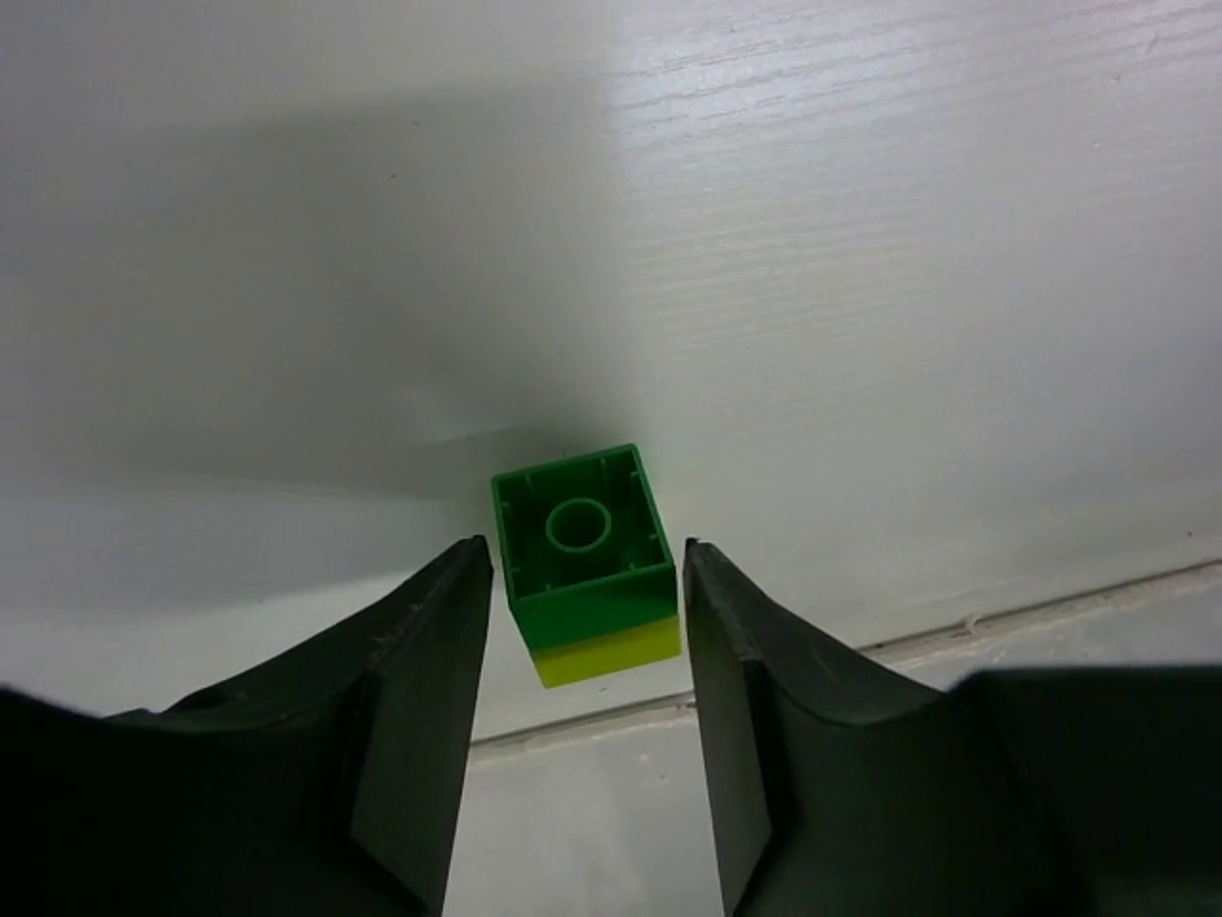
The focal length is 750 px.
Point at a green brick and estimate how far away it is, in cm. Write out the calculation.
Pixel: (587, 562)
Opposite edges: (566, 459), (602, 637)
Apparent size = √((602 - 566)² + (637 - 459)²) = 182 px
Physical size ≈ 3.6 cm
Distance from the camera = focal length × physical size / apparent size = 750 × 3.6 / 182 = 14.8 cm
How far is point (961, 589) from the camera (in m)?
0.245
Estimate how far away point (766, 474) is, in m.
0.174
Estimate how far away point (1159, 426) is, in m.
0.197
